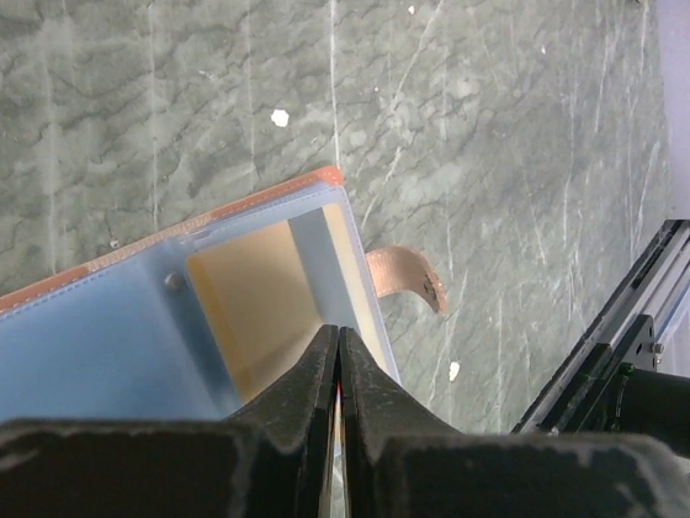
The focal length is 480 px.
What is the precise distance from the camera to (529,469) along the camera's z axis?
32 mm

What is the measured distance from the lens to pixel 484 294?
0.278m

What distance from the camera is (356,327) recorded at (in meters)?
0.175

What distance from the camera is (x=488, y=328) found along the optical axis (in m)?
0.282

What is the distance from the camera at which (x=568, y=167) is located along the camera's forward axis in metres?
0.350

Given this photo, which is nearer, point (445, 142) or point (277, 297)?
point (277, 297)

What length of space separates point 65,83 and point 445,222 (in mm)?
177

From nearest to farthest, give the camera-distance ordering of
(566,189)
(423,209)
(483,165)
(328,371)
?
(328,371)
(423,209)
(483,165)
(566,189)

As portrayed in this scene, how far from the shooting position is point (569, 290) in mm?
356

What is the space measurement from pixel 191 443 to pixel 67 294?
0.362 ft

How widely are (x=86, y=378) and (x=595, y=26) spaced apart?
0.419 metres

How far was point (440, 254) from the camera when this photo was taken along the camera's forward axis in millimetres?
249

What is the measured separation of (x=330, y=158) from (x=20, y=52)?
0.107 metres

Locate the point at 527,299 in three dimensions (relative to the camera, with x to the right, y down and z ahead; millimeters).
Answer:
(119, 26, 313)

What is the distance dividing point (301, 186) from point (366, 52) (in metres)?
0.073

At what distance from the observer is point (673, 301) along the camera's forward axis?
54.2 cm

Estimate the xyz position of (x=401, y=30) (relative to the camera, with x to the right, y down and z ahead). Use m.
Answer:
(0.026, -0.105, 0.225)

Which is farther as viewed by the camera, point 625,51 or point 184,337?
point 625,51

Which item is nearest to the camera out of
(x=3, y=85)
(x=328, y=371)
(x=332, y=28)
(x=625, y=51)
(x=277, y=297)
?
(x=328, y=371)

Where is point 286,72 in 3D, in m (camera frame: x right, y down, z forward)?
(-0.022, -0.070, 0.182)

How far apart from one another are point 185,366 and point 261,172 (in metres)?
0.073

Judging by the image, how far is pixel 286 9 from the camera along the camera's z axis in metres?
0.182
